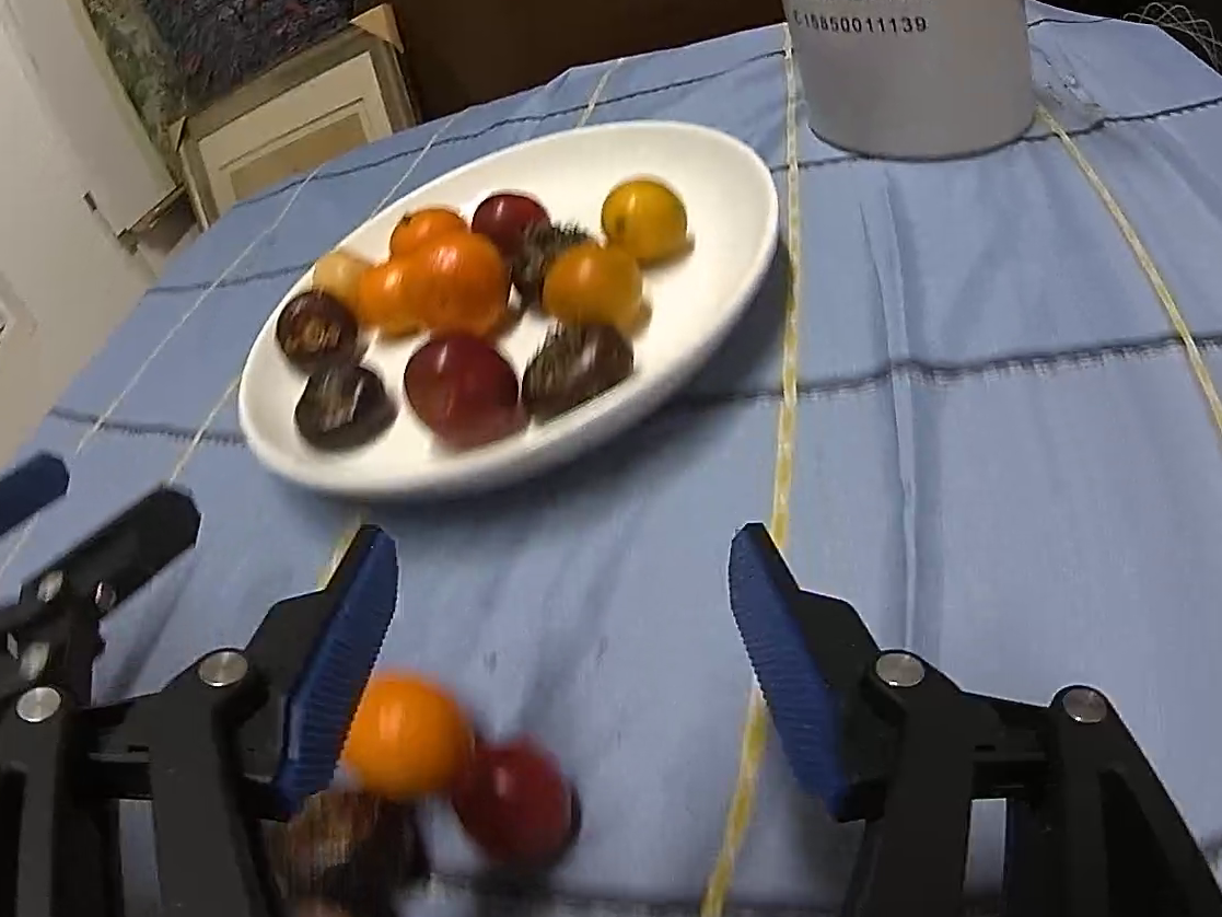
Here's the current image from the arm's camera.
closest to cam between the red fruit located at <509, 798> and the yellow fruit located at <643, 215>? the red fruit
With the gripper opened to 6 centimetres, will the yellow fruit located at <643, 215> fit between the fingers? yes
